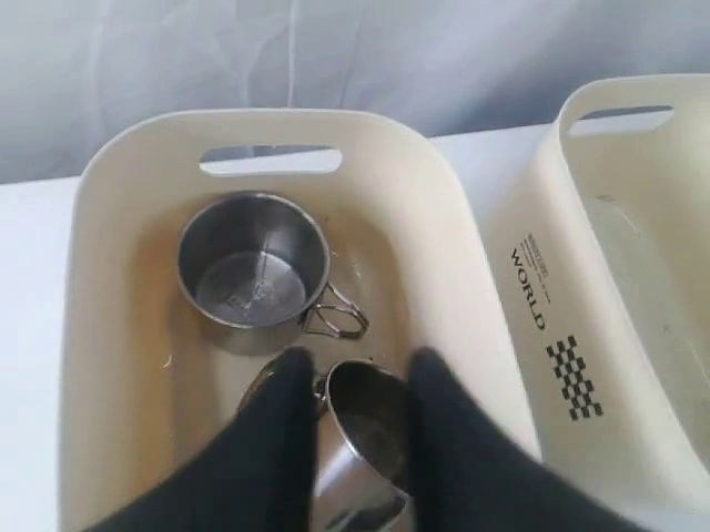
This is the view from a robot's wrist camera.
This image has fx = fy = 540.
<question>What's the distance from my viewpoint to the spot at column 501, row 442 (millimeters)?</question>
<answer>around 86 millimeters</answer>
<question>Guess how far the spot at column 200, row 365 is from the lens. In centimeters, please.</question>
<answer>around 34.1 centimeters</answer>
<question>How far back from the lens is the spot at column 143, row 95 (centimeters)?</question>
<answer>around 42.0 centimeters</answer>
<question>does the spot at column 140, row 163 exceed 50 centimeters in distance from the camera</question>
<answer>no</answer>
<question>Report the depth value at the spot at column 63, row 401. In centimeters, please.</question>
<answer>around 20.3 centimeters</answer>
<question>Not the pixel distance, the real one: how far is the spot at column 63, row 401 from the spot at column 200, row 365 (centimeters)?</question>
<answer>around 13.9 centimeters</answer>
